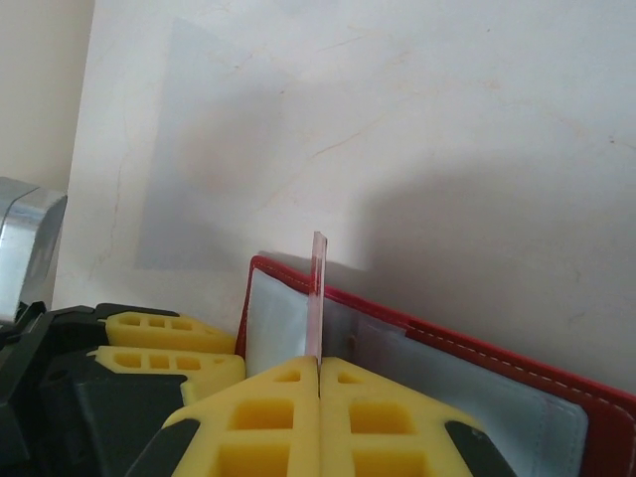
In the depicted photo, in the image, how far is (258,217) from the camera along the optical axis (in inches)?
7.87

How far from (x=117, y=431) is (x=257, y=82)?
175 mm

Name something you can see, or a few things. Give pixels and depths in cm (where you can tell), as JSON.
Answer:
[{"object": "red credit card", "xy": [318, 288]}, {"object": "holder", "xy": [477, 378], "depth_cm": 11.1}]

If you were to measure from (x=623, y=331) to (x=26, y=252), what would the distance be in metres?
0.17

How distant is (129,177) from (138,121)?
49 millimetres

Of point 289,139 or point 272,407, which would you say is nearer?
point 272,407

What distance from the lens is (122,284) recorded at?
328mm

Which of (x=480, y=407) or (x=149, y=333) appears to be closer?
(x=480, y=407)

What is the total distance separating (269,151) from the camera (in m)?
0.20

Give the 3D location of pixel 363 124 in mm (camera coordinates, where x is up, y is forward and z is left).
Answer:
(46, 156, -19)

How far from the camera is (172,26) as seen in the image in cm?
30.3

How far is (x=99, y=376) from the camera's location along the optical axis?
136mm

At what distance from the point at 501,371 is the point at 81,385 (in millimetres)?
134

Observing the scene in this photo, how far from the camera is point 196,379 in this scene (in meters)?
0.15

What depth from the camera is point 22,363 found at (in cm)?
13.8

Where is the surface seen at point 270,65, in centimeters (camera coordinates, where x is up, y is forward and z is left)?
(9.1, 20.5, 2.4)

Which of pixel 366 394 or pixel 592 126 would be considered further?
pixel 592 126

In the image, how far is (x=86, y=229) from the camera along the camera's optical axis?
42.2 centimetres
